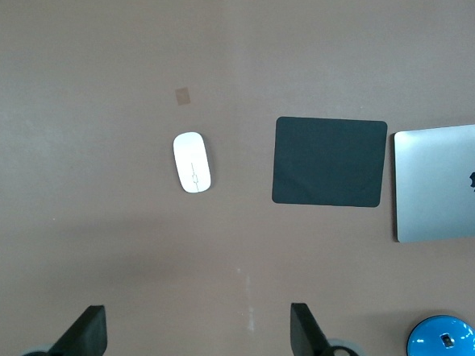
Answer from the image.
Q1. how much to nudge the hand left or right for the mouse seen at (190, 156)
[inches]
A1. 1.7 in left

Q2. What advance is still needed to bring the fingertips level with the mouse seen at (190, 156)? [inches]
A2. 16.6 in

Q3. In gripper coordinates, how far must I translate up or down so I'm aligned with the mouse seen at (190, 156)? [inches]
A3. 3.6 in up

